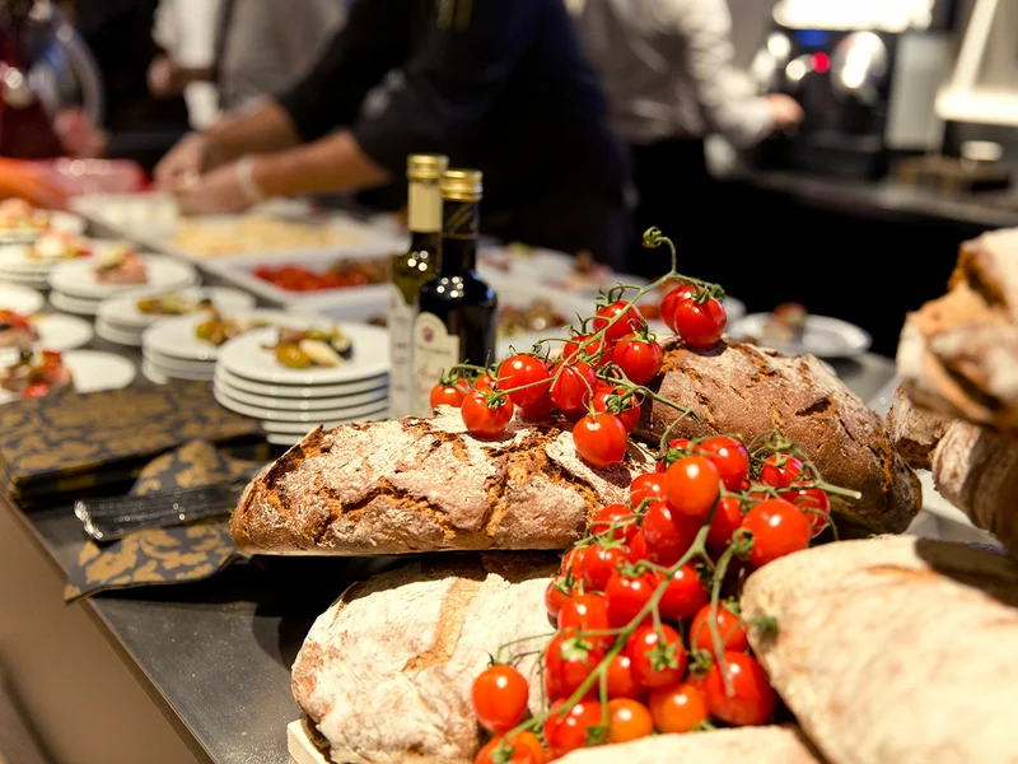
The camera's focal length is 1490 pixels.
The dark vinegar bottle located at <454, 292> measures 6cm across.
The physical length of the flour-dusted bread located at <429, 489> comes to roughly 25cm.
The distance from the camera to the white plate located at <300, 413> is 131cm.
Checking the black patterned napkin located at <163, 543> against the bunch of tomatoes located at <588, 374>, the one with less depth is the bunch of tomatoes.
